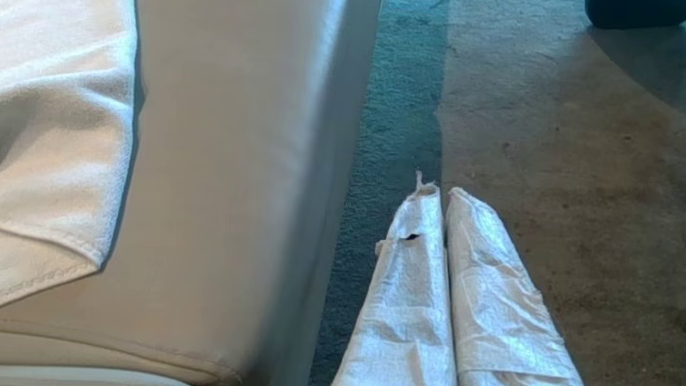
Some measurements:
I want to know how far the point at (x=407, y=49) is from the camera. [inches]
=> ~49.4 in
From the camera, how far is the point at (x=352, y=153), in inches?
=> ~26.1 in
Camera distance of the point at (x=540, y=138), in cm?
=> ~106.6 cm
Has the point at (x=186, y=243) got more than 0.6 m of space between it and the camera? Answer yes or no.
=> No
